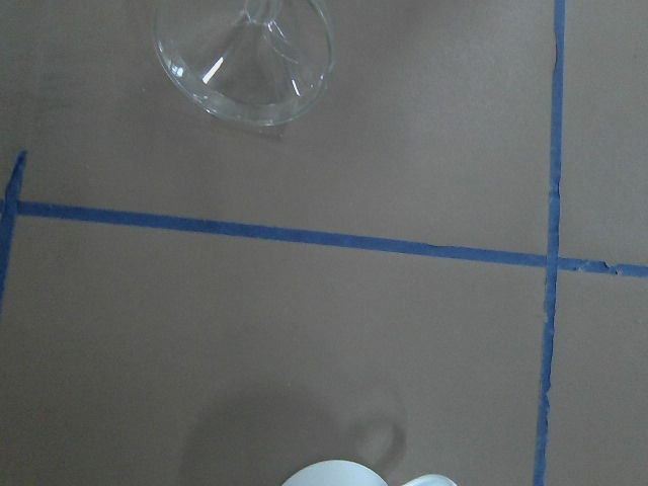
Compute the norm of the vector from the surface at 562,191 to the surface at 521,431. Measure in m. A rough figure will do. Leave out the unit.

0.19

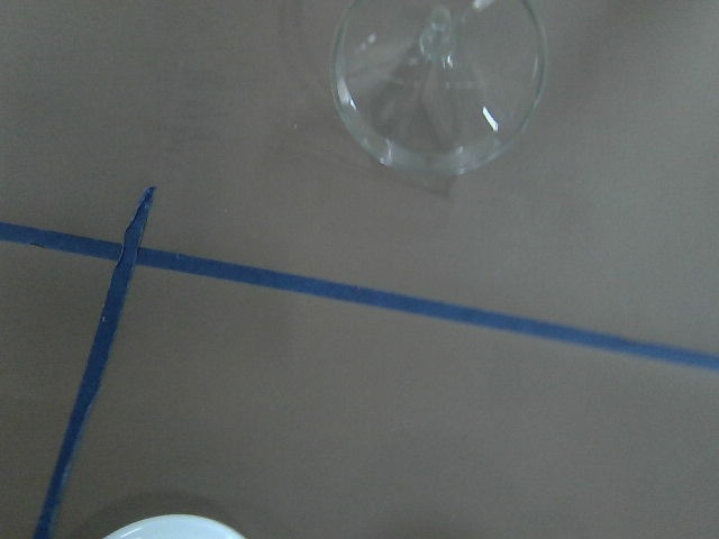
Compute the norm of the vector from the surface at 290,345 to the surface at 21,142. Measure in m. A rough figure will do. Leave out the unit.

0.19

